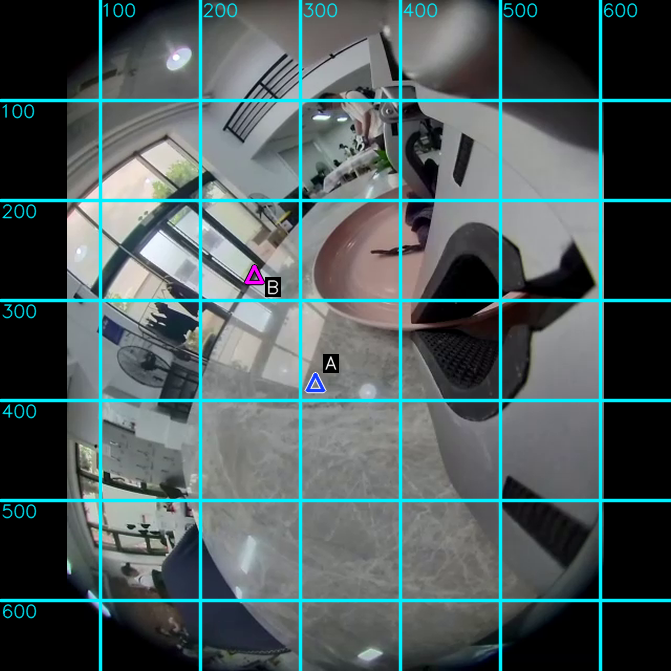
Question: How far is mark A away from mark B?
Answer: Around 412.9 centimeters.

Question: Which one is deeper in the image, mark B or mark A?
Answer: Mark B.

